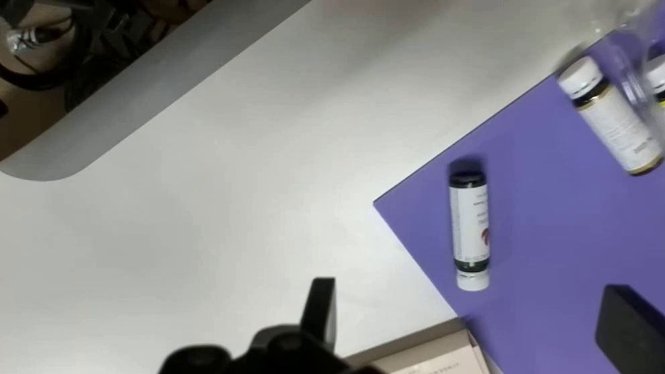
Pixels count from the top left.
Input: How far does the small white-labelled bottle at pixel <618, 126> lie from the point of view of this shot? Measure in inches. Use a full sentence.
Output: From where the picture was taken, the small white-labelled bottle at pixel <618, 126> is about 11.5 in away.
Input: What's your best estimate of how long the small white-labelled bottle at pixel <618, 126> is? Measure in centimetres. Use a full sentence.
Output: Taking its longest dimension, the small white-labelled bottle at pixel <618, 126> measures about 8.2 cm.
